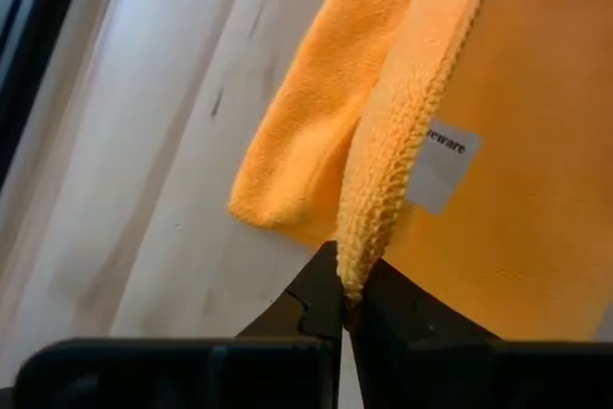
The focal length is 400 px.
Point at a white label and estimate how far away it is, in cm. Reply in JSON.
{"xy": [446, 166], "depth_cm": 16.8}
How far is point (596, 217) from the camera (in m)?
0.16
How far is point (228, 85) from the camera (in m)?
0.20
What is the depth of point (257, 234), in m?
0.19
